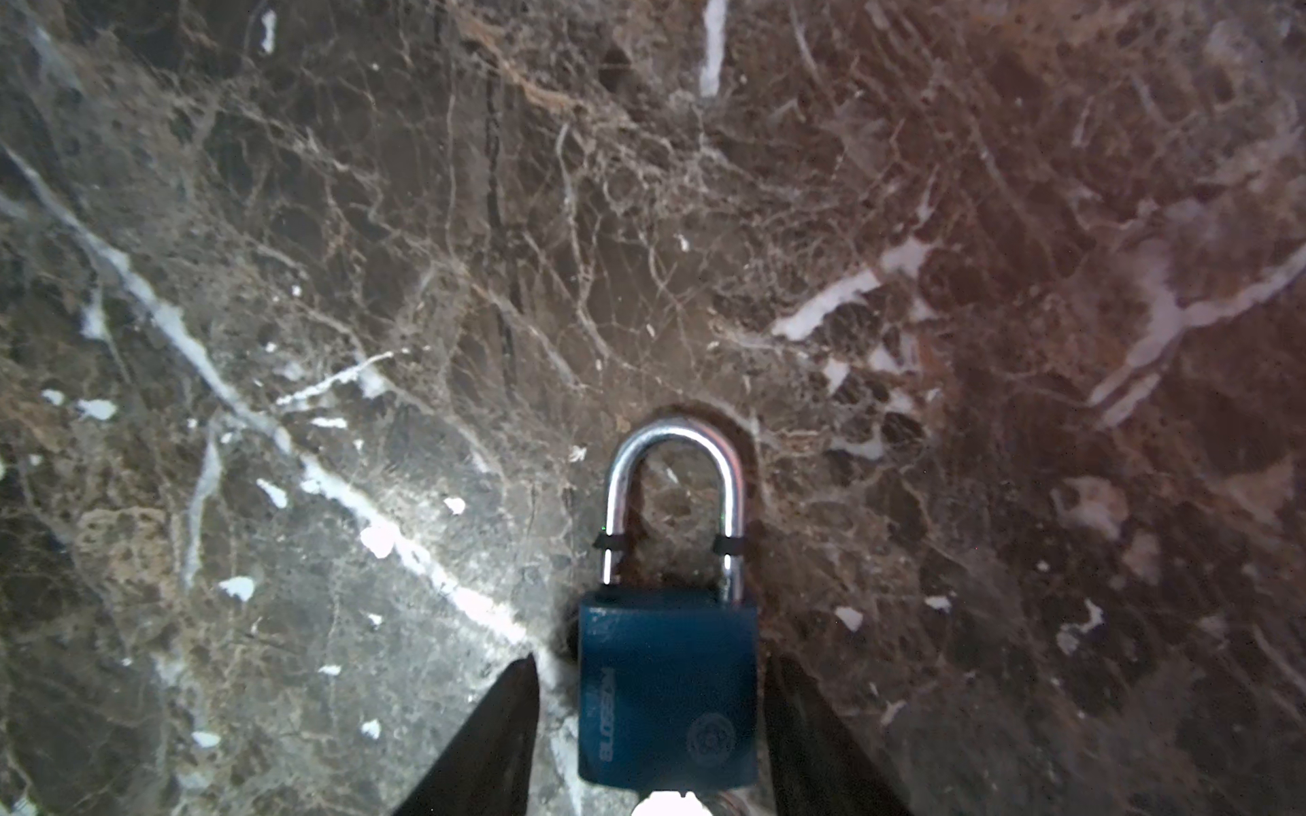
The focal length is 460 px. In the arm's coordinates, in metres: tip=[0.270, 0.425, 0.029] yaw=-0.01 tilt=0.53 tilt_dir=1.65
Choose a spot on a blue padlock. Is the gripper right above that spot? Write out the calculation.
Blue padlock: at (668, 644)
Going straight down, the gripper lands at: (642, 684)
Error right in the image ≈ 0.006 m
Error up in the image ≈ 0.009 m
Image right, in the arm's axes = (cos(yaw), sin(yaw)) = (cos(-0.01), sin(-0.01)) = (1.000, -0.010)
Image up, in the arm's axes = (-sin(yaw), cos(yaw)) = (0.010, 1.000)
Move = error right × image right + error up × image up = 0.006 × (1.000, -0.010) + 0.009 × (0.010, 1.000) = (0.006, 0.009) m
New position = tip + move = (0.270, 0.425) + (0.006, 0.009) = (0.276, 0.434) m
Distance to move = √(0.006² + 0.009²) = 0.011 m
Lined up (within 0.02 m)? 0.011 < 0.02, so yes
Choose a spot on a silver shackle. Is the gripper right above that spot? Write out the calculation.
Silver shackle: at (686, 429)
Going straight down, the gripper lands at: (642, 684)
Error right in the image ≈ 0.010 m
Error up in the image ≈ 0.049 m
Image right, in the arm's axes = (cos(yaw), sin(yaw)) = (cos(-0.01), sin(-0.01)) = (1.000, -0.010)
Image up, in the arm's axes = (-sin(yaw), cos(yaw)) = (0.010, 1.000)
Move = error right × image right + error up × image up = 0.010 × (1.000, -0.010) + 0.049 × (0.010, 1.000) = (0.010, 0.049) m
New position = tip + move = (0.270, 0.425) + (0.010, 0.049) = (0.280, 0.474) m
Distance to move = √(0.010² + 0.049²) = 0.050 m
Lined up (within 0.02 m)? 0.050 ≥ 0.02, so no
